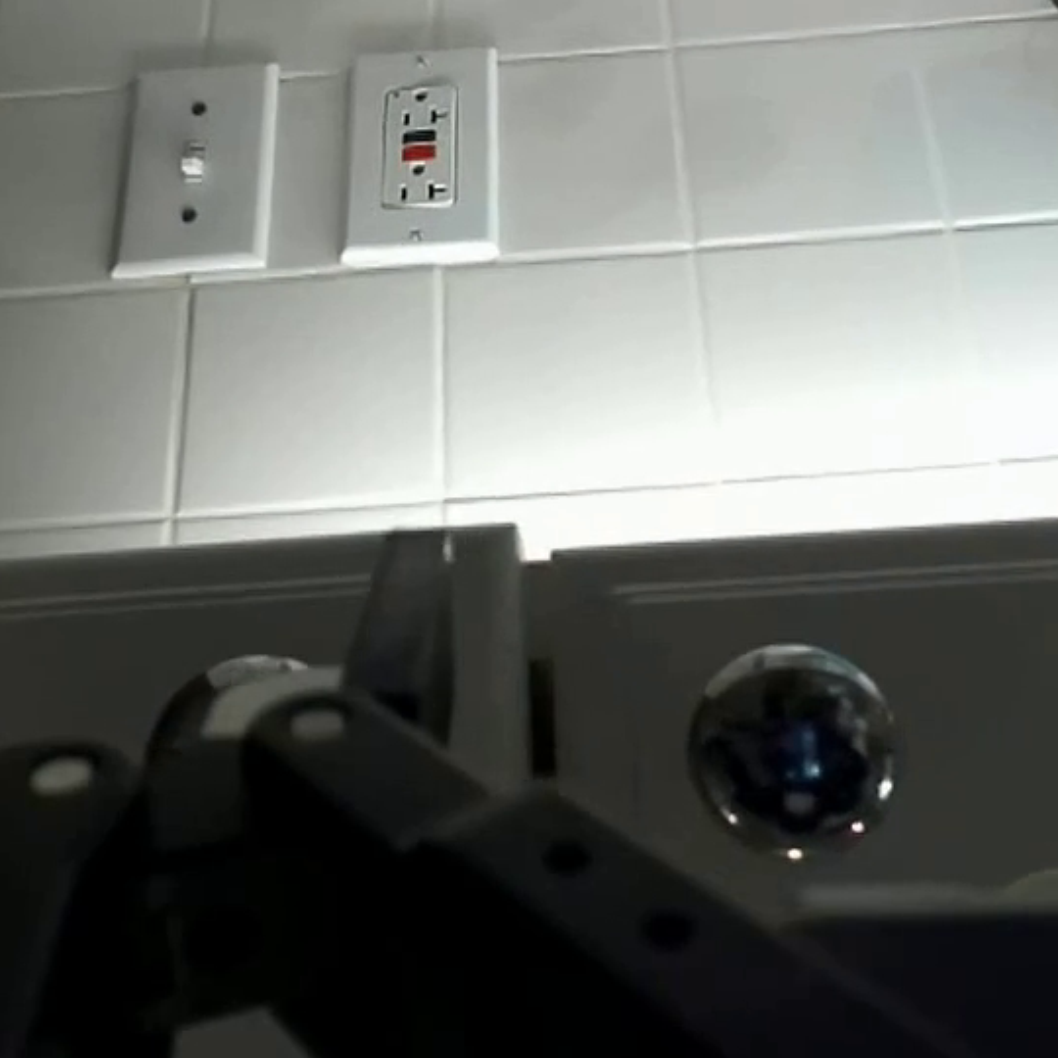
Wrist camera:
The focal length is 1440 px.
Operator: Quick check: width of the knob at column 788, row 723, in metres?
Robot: 0.030 meters
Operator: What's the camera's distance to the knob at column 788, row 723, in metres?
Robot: 0.208 meters
